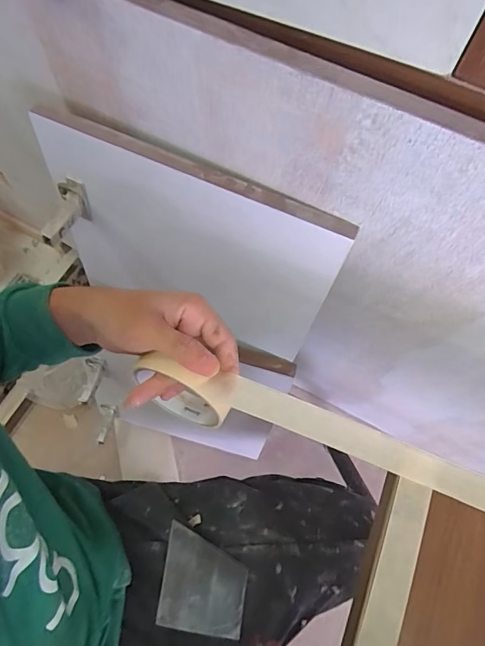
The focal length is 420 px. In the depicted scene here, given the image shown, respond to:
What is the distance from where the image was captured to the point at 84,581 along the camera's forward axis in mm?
410

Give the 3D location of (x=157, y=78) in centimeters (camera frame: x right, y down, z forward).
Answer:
(-6.8, -19.7, 34.1)

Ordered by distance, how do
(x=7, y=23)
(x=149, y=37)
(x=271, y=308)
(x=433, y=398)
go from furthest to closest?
(x=433, y=398) > (x=271, y=308) > (x=7, y=23) > (x=149, y=37)

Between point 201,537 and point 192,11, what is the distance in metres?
0.519

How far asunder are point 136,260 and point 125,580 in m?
0.374

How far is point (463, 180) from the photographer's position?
29.4 centimetres

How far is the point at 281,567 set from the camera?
510 millimetres

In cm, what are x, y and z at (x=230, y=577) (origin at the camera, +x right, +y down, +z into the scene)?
(-1.4, 29.7, 49.6)

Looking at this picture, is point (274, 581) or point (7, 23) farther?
point (274, 581)

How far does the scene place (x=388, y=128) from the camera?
0.288 metres

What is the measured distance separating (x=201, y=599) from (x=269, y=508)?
128 millimetres

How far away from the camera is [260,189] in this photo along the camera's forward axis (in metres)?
0.393

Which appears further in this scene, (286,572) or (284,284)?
(286,572)

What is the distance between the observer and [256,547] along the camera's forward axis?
0.515m

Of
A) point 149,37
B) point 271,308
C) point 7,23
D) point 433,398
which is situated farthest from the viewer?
point 433,398

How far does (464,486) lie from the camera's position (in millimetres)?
304

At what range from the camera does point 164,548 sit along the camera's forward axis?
0.514m

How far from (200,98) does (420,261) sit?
0.235 metres

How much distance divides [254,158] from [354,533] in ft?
1.523

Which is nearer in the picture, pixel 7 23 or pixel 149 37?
pixel 149 37

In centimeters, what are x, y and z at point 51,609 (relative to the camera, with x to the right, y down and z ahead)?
(-15.7, 23.5, 34.8)

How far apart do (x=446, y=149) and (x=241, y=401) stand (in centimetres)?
22.4

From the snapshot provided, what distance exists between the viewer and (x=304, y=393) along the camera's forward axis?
894mm
